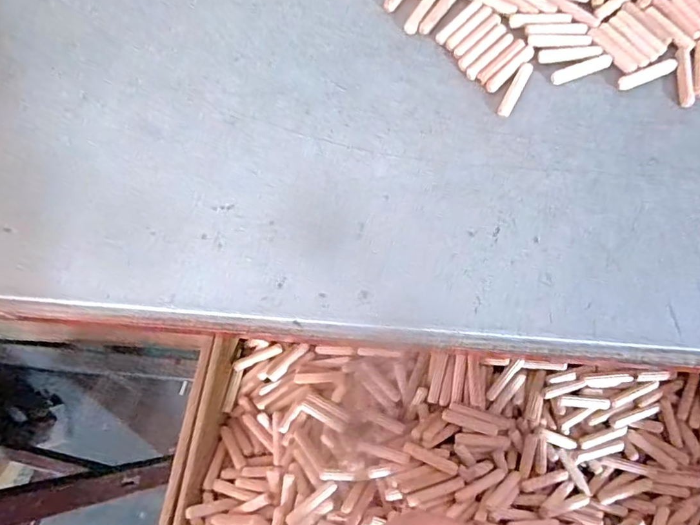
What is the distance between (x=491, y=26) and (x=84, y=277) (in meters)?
0.219

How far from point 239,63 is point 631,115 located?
188 mm

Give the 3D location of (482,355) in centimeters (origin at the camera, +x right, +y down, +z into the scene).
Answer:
(7.3, 5.1, 26.9)

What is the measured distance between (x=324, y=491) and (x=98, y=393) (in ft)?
3.302

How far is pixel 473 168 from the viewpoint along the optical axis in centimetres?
22.9

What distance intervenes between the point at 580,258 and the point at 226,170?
0.533ft

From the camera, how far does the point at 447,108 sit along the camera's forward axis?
24.1 cm

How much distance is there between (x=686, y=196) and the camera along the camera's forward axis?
0.210 metres

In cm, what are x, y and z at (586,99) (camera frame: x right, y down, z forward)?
(11.0, -7.6, 23.2)

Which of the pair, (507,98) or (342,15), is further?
(342,15)

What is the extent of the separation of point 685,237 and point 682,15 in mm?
114

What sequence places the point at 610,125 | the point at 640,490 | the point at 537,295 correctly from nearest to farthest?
the point at 537,295 < the point at 610,125 < the point at 640,490

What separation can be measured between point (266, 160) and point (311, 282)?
6.3 cm

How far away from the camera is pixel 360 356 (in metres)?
0.297

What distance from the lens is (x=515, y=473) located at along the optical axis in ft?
0.837

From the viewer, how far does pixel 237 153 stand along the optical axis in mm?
248

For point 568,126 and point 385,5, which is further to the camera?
point 385,5

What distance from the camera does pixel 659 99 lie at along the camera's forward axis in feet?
0.746

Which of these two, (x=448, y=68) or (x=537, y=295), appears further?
(x=448, y=68)

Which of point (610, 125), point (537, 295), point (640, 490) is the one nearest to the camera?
point (537, 295)

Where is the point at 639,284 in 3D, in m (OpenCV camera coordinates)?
(0.121, 0.009, 0.199)

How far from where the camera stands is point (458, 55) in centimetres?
24.7

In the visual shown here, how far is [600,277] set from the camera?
0.203 m
